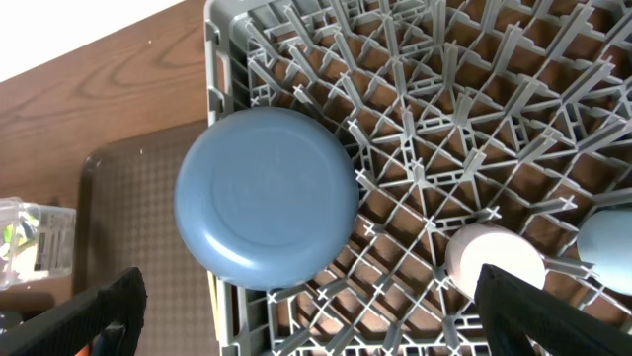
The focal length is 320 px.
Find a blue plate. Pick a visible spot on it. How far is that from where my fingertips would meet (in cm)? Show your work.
Where the fingertips would meet: at (312, 294), depth ≈ 9.5 cm
Blue plate: at (267, 186), depth ≈ 30.9 cm
Ahead = object depth - fingertip depth = 30.9 - 9.5 = 21.4 cm
Right of the fingertips ≈ -4.4 cm
Down from the fingertips ≈ -2.5 cm
Straight-line distance = √(ahead² + right² + down²) = √(21.4² + (-4.4)² + (-2.5)²) = 22.0 cm
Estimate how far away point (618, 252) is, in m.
0.243
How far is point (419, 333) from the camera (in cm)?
34.8
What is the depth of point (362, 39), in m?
0.417
